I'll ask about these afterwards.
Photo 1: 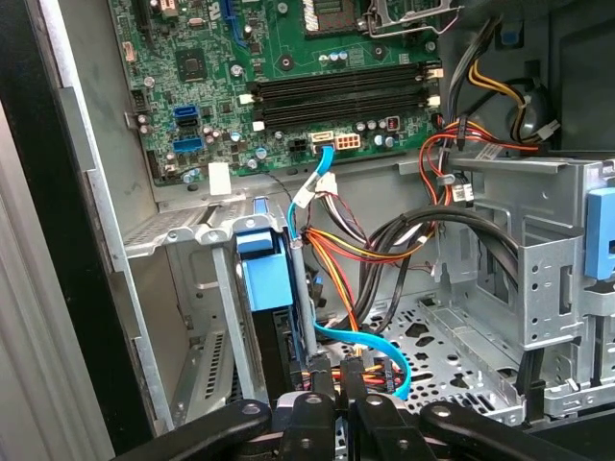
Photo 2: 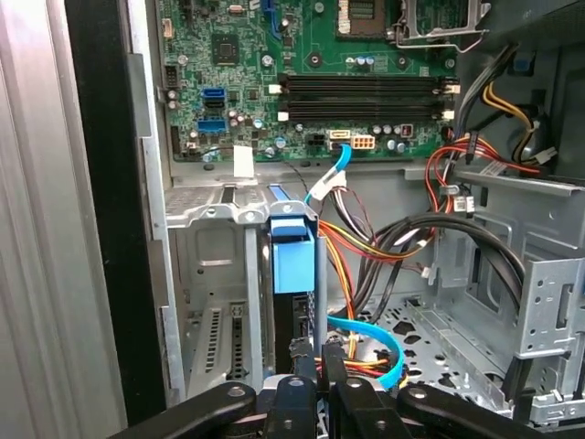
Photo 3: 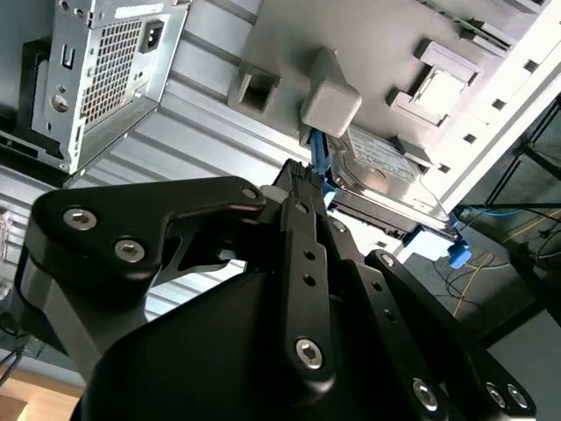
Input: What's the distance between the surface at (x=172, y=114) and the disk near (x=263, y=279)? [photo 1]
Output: 18.0 cm
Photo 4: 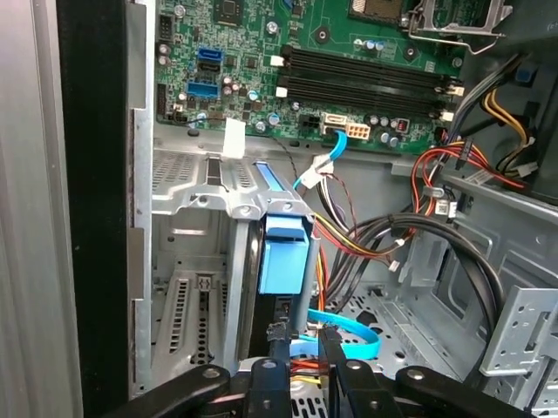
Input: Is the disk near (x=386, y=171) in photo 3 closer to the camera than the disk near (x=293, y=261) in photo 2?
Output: No
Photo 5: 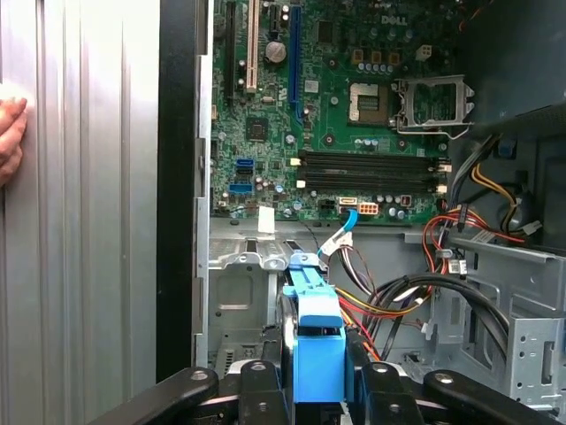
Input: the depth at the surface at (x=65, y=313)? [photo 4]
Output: 32.1 cm
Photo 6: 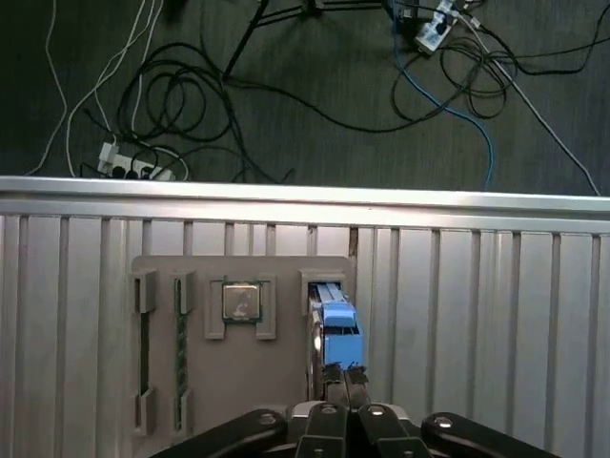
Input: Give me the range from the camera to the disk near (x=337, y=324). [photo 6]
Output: 20.2 cm
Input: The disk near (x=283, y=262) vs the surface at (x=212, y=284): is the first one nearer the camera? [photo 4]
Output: Yes
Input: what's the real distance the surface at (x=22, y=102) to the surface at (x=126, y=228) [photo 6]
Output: 120.3 cm
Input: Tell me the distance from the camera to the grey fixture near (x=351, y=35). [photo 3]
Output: 30.7 cm
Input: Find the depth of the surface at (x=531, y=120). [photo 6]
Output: 122.0 cm
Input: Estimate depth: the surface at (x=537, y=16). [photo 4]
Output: 23.6 cm
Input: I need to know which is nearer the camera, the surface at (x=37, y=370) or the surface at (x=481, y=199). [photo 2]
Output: The surface at (x=481, y=199)
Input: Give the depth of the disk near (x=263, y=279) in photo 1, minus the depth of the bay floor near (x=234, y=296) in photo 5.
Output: -17.6 cm
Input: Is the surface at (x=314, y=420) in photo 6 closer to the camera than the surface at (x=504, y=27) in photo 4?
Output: Yes
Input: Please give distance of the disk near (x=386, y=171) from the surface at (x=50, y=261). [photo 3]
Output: 24.2 cm
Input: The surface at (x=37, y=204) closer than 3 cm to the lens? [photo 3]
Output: No
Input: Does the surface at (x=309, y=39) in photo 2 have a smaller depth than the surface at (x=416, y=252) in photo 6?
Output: Yes
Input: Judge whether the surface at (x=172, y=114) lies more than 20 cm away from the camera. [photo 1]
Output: Yes
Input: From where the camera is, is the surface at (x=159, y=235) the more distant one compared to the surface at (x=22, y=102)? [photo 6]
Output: No
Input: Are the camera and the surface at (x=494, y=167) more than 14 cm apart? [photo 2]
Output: Yes
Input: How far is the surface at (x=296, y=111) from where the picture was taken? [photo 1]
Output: 30.2 cm
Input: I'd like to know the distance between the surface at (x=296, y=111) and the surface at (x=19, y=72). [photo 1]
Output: 19.4 cm
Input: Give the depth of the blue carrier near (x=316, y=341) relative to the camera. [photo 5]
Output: 13.6 cm
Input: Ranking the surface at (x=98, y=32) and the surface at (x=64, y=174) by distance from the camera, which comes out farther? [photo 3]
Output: The surface at (x=64, y=174)
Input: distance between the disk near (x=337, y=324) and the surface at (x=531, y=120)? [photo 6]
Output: 131.7 cm
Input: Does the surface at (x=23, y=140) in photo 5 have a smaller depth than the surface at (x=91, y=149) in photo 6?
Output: Yes
